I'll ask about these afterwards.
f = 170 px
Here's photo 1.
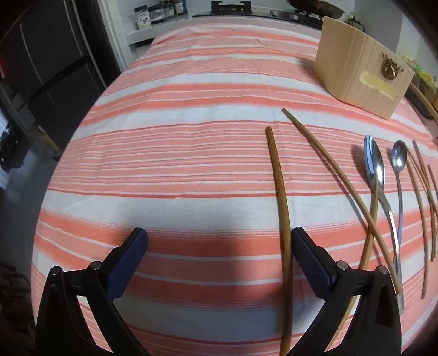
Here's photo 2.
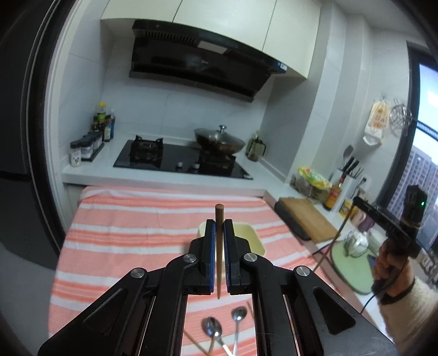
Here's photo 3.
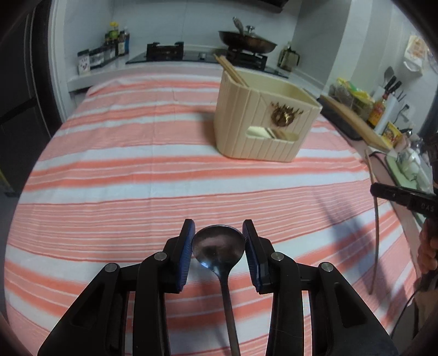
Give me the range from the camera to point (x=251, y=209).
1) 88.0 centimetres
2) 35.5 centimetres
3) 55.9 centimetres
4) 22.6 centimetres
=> 4
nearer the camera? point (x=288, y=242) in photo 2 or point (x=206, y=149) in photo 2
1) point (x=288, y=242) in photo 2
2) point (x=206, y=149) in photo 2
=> 1
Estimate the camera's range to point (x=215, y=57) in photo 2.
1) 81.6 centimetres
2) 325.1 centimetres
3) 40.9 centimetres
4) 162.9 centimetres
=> 1
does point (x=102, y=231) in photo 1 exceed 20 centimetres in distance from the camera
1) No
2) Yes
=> 1
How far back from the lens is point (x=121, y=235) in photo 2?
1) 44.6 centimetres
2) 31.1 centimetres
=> 1
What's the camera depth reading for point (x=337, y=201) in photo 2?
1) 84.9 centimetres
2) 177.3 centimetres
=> 1
